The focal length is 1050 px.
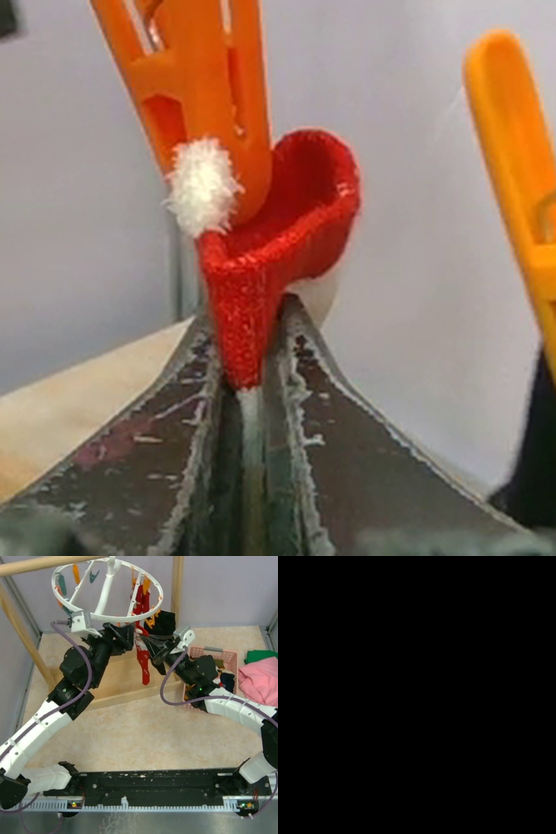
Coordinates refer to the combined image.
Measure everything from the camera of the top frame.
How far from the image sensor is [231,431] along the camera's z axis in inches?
4.03

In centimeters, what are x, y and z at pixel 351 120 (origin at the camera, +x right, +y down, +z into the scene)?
(5.2, -11.3, 74.3)

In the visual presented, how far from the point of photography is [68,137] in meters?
0.804

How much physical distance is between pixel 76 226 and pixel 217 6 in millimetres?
735

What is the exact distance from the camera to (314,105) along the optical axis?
0.768m

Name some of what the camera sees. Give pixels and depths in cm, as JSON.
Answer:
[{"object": "orange clip", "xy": [193, 8], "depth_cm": 12.3}]

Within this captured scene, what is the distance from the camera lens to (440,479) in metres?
0.083

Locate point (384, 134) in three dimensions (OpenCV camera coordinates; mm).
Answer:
(74, -100, 722)

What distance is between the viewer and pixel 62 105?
2.588 ft

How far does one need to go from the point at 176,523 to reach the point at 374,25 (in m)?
0.662

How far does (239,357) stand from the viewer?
0.386 ft

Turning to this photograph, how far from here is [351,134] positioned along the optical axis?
74.6cm

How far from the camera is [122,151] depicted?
84.4cm
